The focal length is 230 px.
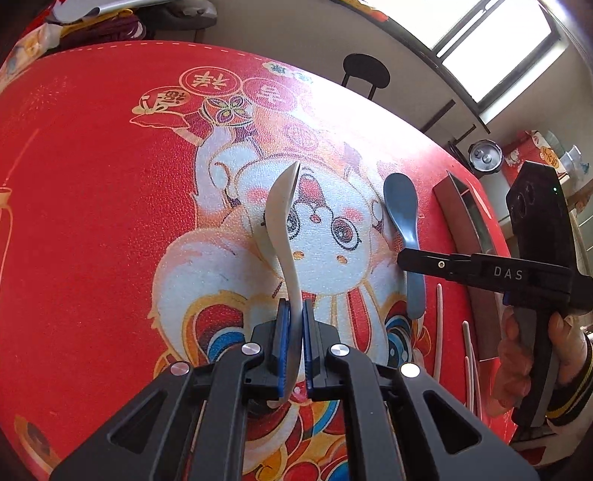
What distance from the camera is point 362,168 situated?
23.6cm

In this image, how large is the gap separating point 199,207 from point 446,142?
179.3 cm

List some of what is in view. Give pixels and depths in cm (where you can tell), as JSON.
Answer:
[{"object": "red printed table mat", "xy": [89, 184]}, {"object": "white spoon", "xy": [282, 222], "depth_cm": 13.2}]

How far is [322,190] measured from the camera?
0.621ft

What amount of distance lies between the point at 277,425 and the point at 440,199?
0.35 m

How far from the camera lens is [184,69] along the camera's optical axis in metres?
0.19

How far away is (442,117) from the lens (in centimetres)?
112.1

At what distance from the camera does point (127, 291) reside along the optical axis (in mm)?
95

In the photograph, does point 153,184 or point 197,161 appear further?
point 197,161

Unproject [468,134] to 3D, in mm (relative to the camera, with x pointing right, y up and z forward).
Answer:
(1258, 785, 1203)

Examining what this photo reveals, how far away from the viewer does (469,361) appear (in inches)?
7.19

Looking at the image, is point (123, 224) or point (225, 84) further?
point (225, 84)

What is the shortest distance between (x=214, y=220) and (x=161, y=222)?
33 mm

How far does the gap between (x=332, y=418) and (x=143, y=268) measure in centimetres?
14.1

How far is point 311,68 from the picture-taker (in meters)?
0.86

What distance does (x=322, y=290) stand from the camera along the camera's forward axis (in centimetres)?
14.7

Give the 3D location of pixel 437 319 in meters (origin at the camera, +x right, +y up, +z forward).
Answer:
(0.141, -0.077, 0.188)

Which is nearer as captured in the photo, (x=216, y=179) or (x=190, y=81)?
(x=216, y=179)
